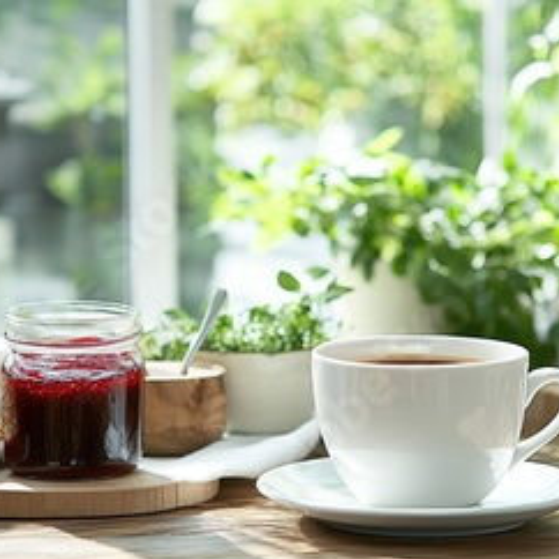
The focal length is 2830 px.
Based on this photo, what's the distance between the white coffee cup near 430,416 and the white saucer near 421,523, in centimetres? 5.2 centimetres
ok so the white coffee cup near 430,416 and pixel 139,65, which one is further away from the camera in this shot pixel 139,65
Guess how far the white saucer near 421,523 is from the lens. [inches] 53.4 inches
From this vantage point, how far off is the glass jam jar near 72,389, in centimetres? 143.4 centimetres
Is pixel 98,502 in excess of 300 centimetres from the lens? no
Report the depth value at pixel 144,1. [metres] 2.049 metres
